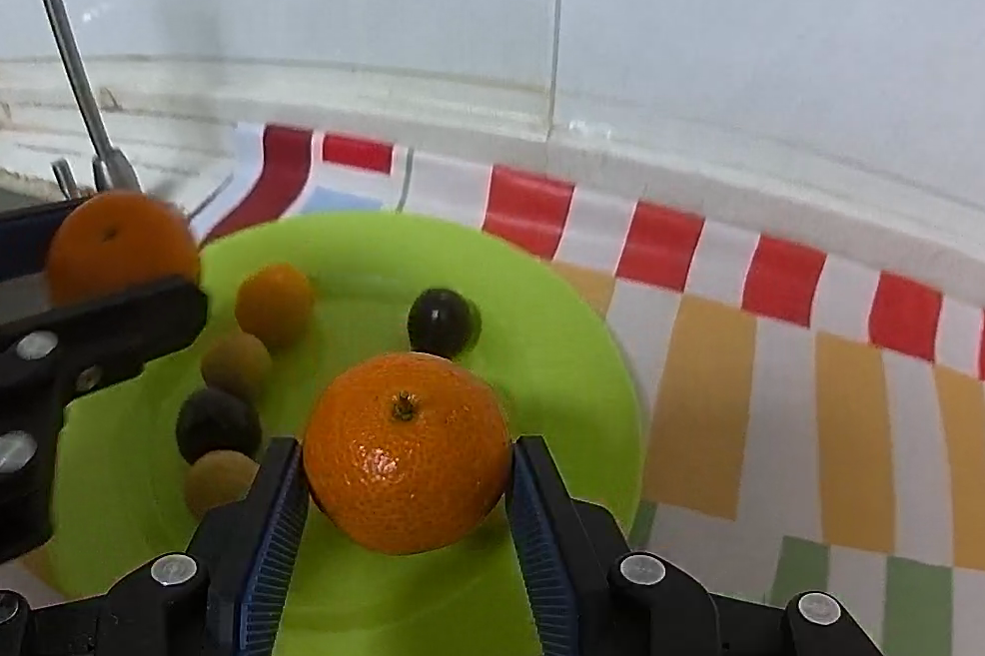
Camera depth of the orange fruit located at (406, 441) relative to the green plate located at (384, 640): closer.
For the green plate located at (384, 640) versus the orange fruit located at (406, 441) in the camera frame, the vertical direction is down.
